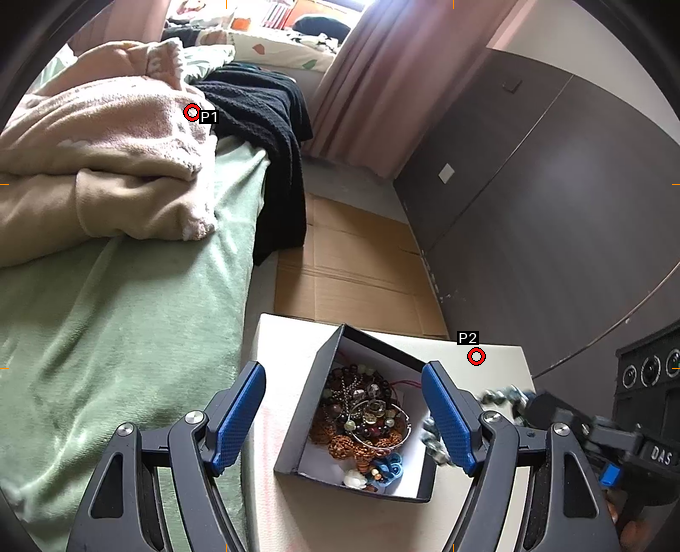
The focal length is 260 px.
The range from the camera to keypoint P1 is 255mm.
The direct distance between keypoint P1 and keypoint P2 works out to 532mm.
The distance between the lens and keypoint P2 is 328mm.
